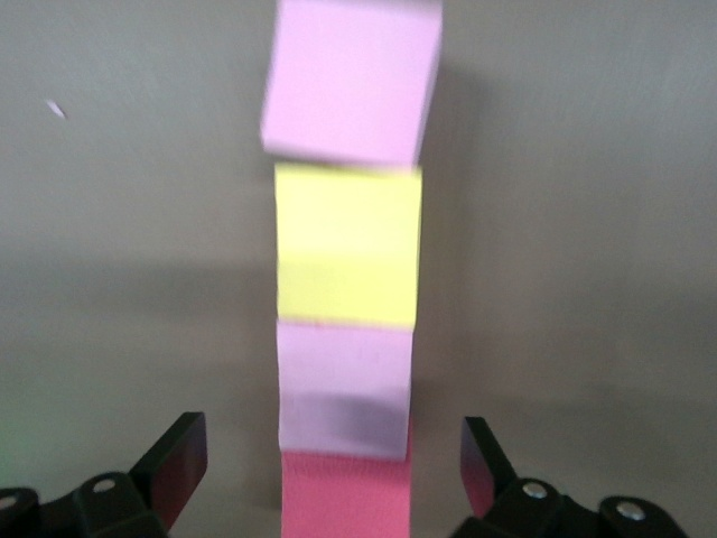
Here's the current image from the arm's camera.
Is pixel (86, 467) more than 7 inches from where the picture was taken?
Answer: yes
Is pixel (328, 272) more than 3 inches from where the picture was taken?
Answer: yes
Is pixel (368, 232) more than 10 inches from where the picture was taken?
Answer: no
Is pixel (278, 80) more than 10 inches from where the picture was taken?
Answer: no
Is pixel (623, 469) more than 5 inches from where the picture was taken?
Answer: yes
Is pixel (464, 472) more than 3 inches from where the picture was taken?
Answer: yes
